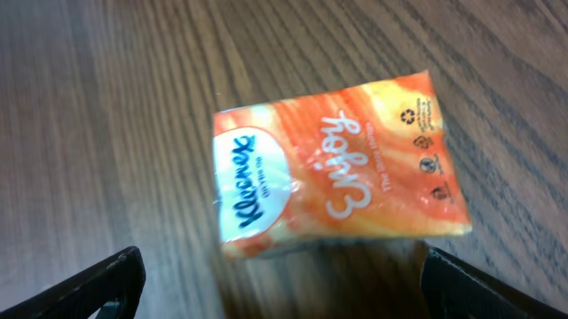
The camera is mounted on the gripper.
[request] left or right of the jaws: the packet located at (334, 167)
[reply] right
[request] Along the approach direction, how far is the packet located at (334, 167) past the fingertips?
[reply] Around 0.007 metres forward.
